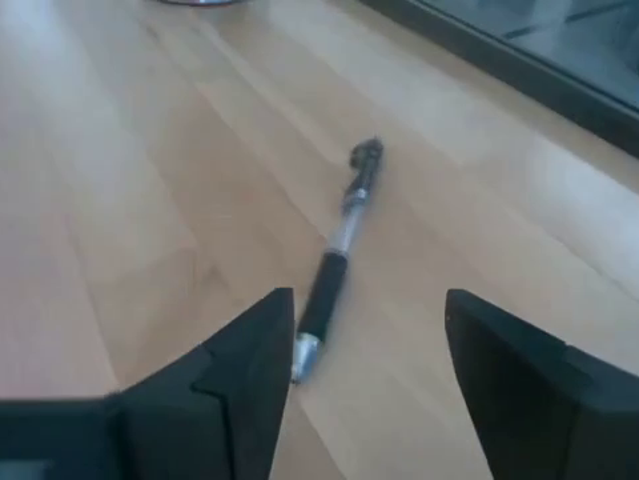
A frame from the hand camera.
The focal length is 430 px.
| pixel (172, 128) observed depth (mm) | 250 |
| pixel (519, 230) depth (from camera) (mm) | 204 |
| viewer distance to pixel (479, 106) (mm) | 287 |
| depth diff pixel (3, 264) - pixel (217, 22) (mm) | -182 |
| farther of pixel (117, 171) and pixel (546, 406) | pixel (117, 171) |
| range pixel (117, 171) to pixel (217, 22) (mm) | 202 |
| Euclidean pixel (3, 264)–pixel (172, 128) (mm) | 112 |
